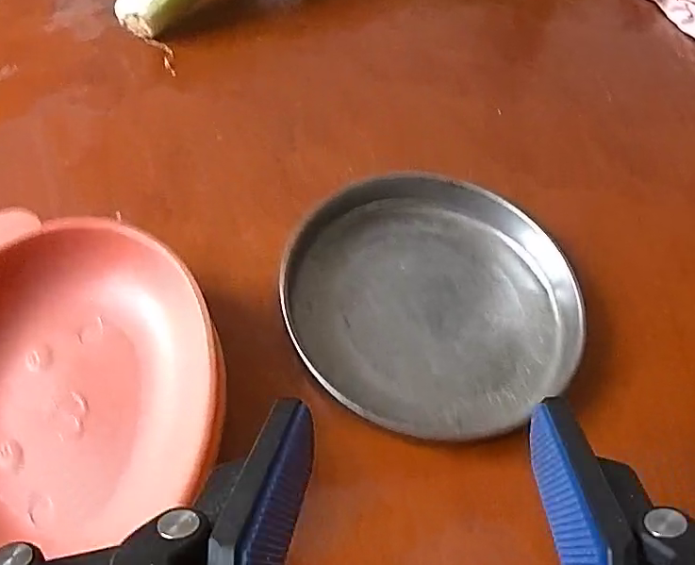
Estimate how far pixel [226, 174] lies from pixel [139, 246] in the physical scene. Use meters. 0.091
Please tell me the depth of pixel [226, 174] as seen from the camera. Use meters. 0.306
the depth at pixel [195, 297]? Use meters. 0.217
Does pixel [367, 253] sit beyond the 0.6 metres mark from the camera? No.
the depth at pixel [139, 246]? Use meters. 0.229
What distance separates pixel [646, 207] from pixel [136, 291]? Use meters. 0.303
